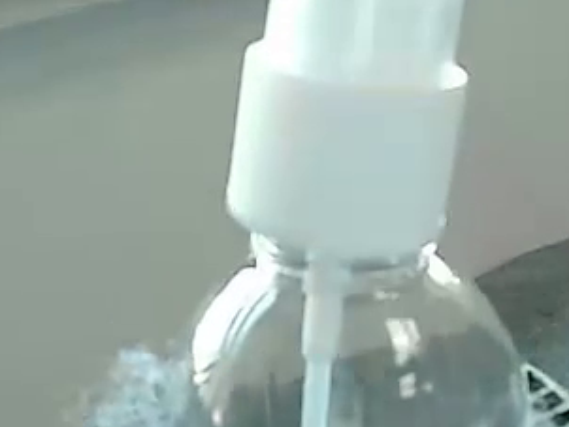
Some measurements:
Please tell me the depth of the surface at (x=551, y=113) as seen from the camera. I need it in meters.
0.591m
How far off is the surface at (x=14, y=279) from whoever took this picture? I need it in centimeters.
43.8cm
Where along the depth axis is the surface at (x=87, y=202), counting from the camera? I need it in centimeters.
44.8cm
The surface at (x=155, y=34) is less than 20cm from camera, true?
Nope
